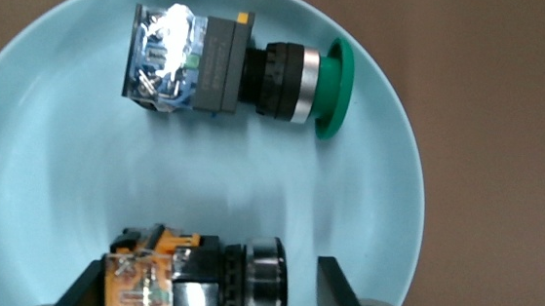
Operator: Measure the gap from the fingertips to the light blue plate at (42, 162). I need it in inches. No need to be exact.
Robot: 3 in.
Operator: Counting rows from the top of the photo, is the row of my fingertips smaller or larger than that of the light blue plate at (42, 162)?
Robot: Larger.
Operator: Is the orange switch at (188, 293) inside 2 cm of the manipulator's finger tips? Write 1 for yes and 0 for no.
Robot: 0
